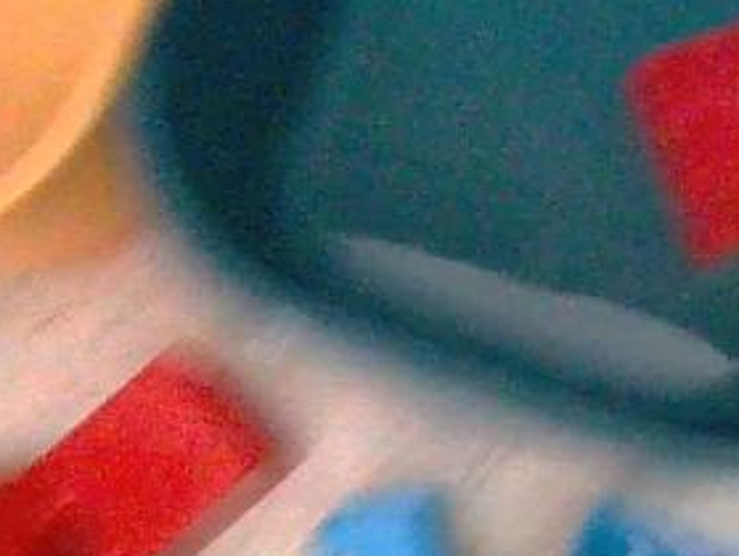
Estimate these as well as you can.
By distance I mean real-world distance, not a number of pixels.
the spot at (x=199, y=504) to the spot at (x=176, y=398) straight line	2 centimeters
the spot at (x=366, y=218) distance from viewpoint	25 centimeters
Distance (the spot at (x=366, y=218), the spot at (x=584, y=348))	6 centimeters
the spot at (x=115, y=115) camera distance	20 centimeters
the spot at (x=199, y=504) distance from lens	22 centimeters
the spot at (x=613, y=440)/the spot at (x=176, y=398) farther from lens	the spot at (x=176, y=398)
